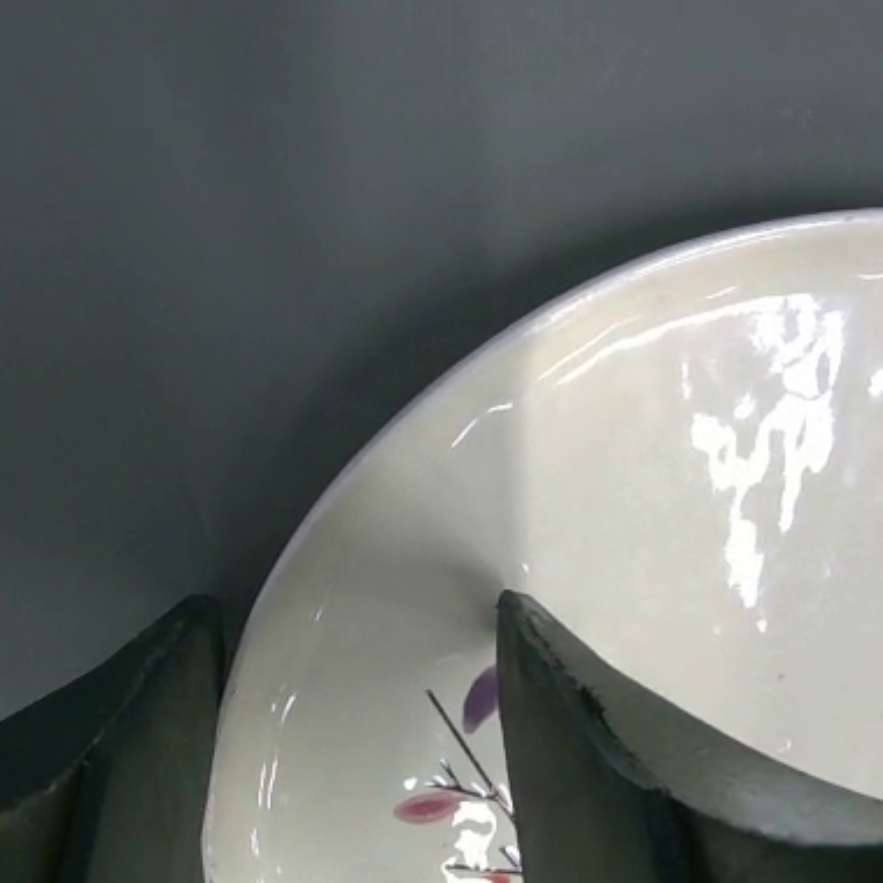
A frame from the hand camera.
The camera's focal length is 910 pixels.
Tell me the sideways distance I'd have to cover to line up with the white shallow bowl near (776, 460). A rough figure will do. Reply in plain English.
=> Looks like 68 millimetres right.
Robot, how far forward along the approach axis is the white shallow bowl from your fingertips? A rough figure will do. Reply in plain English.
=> Approx. 19 millimetres.
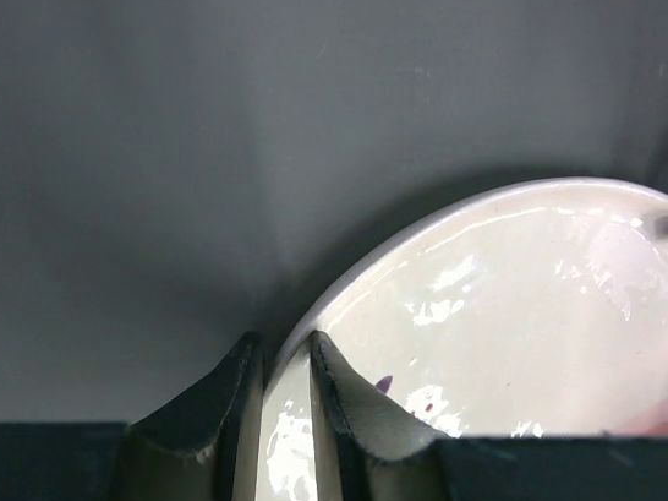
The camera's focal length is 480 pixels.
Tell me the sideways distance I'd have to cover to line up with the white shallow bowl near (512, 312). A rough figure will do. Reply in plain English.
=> Looks like 79 millimetres right.
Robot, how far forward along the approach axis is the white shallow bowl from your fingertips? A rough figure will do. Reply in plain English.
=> Approx. 18 millimetres.
